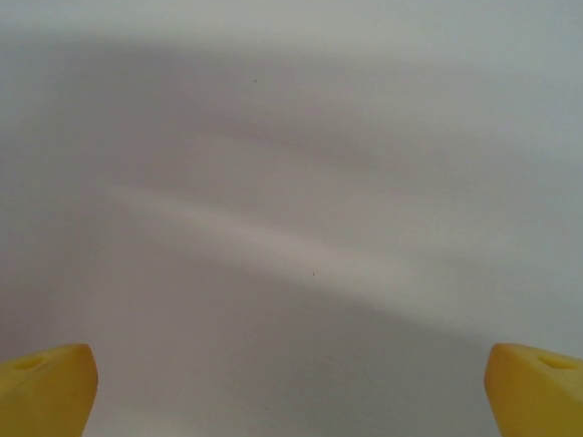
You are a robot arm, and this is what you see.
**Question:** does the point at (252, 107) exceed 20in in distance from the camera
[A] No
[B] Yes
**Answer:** A

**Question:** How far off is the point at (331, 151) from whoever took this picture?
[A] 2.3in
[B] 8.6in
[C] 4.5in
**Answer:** B

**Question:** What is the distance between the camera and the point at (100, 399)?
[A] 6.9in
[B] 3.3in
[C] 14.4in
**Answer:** A

